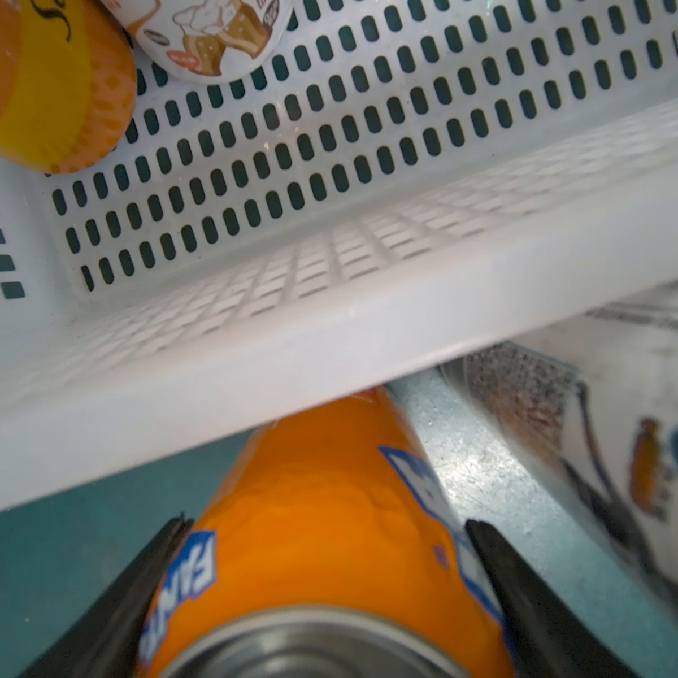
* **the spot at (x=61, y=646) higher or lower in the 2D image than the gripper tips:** lower
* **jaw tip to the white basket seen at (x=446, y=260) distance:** 7.4 cm
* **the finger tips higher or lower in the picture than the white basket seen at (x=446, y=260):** lower
